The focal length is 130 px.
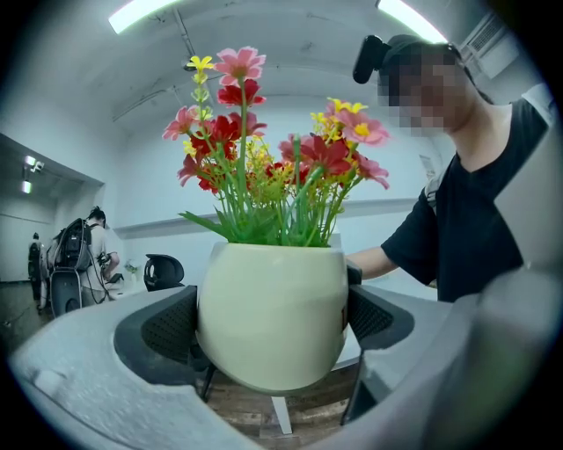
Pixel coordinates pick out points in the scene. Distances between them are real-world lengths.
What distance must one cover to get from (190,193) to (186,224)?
1.170 ft

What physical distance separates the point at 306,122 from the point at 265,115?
52.3 centimetres

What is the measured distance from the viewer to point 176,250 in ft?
4.24

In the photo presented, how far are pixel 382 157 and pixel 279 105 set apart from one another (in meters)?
1.53

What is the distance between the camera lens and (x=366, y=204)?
1.42 m

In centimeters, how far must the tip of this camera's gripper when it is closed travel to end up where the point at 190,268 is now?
158.9

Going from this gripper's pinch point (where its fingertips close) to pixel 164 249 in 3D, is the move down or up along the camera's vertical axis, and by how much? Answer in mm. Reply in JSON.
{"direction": "down", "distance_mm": 263}

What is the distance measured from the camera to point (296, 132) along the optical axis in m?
1.37

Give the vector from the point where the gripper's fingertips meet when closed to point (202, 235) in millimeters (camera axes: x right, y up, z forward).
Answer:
(-830, -92, 1219)

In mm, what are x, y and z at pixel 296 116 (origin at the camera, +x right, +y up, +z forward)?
(234, 1346, 1408)

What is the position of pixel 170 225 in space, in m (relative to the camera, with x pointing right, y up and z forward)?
(-1.282, -0.033, 1.323)

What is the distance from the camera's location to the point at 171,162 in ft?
4.22

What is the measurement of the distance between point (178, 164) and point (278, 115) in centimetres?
136.2

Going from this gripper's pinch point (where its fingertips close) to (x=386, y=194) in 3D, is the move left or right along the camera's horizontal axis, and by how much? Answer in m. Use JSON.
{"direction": "right", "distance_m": 1.276}

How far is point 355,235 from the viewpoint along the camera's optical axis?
4.482 feet

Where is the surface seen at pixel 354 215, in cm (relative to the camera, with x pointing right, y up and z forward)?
(87.7, 8.0, 139.9)

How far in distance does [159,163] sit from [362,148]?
8.512 ft

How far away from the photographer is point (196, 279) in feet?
4.13

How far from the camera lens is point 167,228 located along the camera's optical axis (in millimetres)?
1316

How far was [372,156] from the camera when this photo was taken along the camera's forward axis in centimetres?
137.5

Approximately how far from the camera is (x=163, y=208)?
1216mm

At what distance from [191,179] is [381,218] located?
226.7 cm
